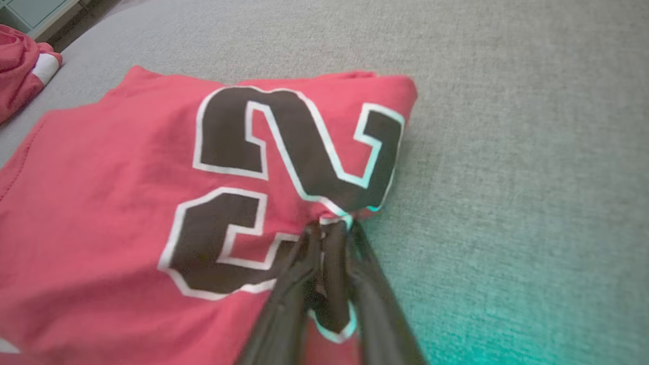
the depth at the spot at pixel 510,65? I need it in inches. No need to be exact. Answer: roughly 5 in
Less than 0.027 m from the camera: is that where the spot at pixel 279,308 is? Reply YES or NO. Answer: NO
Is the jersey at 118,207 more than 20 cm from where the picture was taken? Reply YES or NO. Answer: NO
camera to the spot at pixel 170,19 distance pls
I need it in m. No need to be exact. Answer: roughly 0.29 m
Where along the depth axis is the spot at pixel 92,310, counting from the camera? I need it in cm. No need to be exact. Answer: roughly 9 cm
